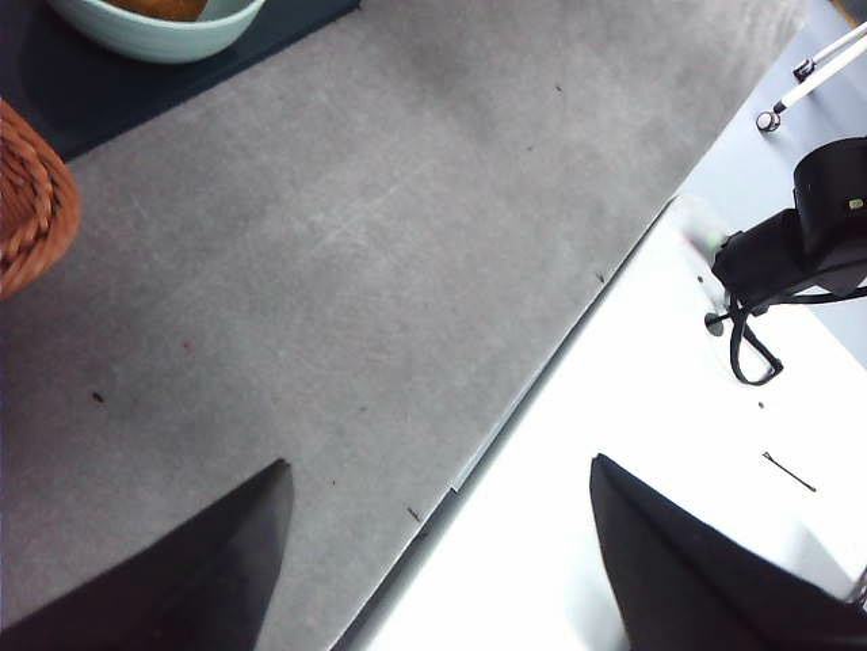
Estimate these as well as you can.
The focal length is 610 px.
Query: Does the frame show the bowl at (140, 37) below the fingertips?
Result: no
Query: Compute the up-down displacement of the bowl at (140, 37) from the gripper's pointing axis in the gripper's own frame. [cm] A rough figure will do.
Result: up 10
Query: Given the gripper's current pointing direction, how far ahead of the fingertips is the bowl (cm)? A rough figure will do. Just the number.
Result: 20
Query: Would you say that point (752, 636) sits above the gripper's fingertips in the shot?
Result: no
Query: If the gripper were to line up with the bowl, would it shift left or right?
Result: left
